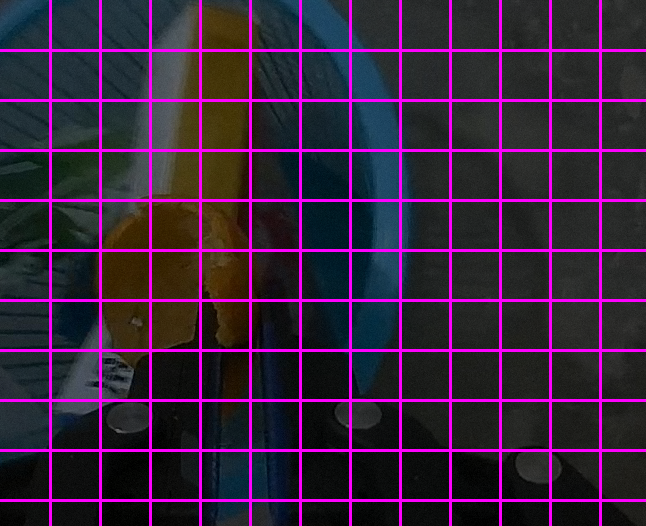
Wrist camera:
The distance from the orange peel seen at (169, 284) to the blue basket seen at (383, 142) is 8.9 cm.
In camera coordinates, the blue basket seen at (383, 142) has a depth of 18.3 cm.
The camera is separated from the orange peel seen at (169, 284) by 12.6 cm.
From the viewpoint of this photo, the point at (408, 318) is 39.4 cm away.
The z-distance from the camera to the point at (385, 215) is 18.0 cm.
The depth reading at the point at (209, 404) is 8.9 cm.
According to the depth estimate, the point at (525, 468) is 7.7 cm from the camera.
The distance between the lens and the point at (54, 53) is 26.6 cm.
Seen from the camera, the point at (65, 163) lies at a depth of 25.6 cm.
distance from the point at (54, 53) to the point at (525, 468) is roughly 28.6 cm
